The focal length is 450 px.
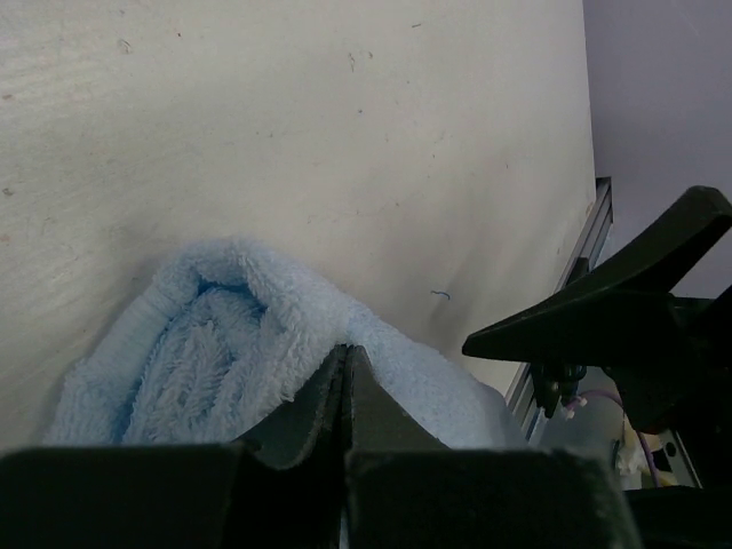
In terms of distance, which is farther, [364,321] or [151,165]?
[364,321]

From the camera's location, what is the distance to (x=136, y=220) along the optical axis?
120 millimetres

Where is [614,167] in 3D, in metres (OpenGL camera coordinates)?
(0.349, 0.160, -0.640)

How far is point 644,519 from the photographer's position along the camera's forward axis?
144 mm

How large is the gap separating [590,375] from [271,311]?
0.536 meters

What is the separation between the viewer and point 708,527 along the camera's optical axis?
13.4cm

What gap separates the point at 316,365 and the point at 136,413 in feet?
0.163

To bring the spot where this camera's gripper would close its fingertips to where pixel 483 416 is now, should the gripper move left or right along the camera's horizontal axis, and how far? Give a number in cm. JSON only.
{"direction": "right", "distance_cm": 4.9}

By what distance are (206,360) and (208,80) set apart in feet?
0.276

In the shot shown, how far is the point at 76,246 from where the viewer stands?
0.108 m

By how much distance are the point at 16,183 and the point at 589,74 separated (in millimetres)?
661

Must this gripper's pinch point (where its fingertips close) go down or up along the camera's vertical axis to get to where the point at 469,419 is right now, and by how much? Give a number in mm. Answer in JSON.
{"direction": "down", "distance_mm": 26}

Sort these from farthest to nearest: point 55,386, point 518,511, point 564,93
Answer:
point 564,93, point 55,386, point 518,511

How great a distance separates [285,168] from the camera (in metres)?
0.161

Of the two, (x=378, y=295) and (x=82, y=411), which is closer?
(x=82, y=411)

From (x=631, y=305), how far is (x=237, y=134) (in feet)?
0.576

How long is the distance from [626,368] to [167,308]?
20.4 cm

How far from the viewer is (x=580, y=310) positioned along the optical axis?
199 millimetres

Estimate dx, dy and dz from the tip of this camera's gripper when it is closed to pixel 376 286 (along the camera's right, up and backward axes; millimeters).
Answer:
(10, 21, -61)

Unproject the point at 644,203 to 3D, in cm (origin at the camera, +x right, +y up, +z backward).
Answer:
(39.7, 11.0, -64.7)

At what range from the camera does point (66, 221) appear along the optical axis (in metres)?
0.107

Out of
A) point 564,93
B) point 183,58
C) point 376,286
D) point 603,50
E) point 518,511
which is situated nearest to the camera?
point 518,511

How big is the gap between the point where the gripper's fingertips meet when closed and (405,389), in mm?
23

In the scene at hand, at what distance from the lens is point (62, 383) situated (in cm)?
10.7

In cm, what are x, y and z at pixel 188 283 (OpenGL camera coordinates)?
(-5.3, -0.1, -12.6)

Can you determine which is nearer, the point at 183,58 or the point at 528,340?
the point at 183,58

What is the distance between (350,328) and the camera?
138mm
